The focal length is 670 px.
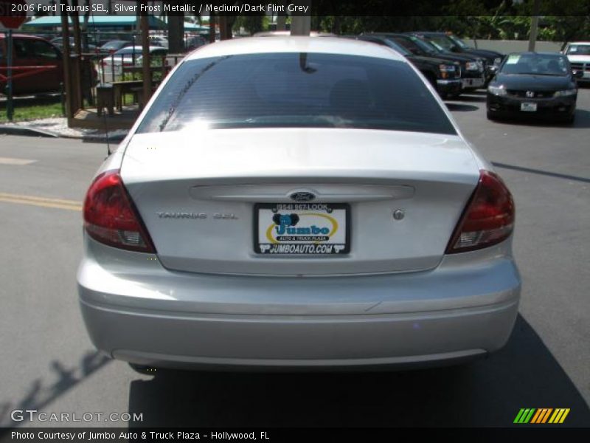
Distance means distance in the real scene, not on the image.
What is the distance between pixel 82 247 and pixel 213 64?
98.6 inches

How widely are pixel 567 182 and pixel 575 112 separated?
9031 millimetres

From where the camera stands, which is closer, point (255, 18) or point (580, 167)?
point (580, 167)

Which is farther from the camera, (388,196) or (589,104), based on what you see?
(589,104)

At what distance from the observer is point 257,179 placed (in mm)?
2646

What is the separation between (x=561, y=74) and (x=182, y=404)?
1368 cm

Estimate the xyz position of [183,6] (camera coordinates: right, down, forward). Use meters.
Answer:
(-3.80, -7.32, 22.94)

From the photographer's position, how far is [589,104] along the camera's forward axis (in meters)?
18.7

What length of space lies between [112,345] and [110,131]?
1087 cm

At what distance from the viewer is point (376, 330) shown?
2.66 metres

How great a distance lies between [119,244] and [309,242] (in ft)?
2.61

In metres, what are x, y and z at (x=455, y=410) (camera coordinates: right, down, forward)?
(0.79, 0.93, 3.32)

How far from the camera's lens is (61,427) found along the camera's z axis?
10.3ft

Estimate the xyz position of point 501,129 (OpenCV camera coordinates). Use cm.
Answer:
(409, -181, 1331)

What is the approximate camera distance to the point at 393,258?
274 centimetres

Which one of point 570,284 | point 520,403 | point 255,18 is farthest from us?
point 255,18

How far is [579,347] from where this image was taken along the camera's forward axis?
3.96 metres

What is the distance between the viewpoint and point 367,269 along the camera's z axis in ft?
9.00

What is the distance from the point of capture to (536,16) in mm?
30906

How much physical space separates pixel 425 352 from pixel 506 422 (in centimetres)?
80

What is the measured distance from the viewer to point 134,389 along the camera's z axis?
137 inches

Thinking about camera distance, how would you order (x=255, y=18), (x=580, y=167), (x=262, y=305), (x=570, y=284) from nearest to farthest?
(x=262, y=305), (x=570, y=284), (x=580, y=167), (x=255, y=18)

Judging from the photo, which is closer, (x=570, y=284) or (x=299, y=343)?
(x=299, y=343)
